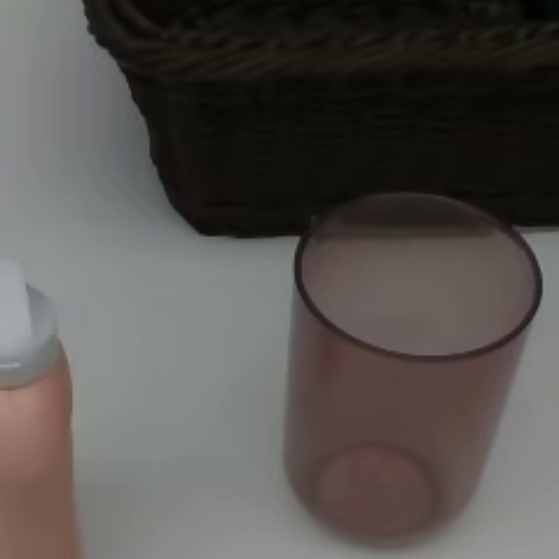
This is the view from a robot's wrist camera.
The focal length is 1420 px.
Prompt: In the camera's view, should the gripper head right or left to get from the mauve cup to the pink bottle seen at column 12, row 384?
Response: left

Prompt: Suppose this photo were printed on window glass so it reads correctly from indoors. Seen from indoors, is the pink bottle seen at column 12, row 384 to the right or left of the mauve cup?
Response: left

